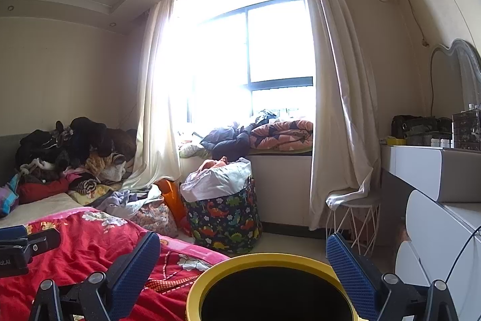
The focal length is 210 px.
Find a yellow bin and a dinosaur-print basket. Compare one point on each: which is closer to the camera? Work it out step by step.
Yellow bin: at (266, 292), depth ≈ 36.9 cm
Dinosaur-print basket: at (225, 224), depth ≈ 132.2 cm
Depths: 36.9 < 132.2
Closer: yellow bin
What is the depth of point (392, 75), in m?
1.051
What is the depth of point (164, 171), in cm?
188.6
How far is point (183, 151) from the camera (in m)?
1.959
